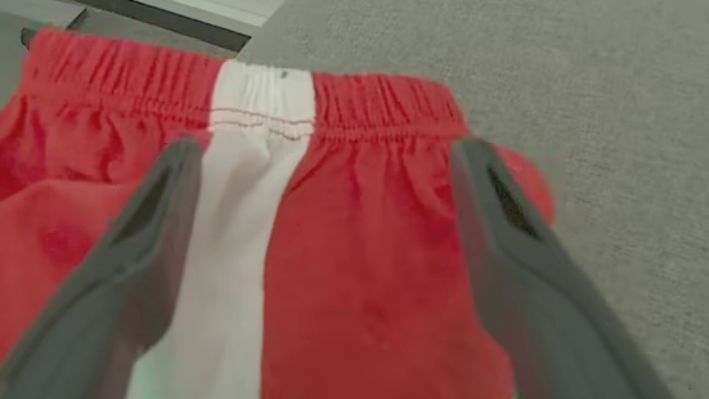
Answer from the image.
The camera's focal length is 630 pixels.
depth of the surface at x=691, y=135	23.6 cm
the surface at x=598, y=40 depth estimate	27.1 cm
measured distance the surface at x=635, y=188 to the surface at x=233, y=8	51.6 cm
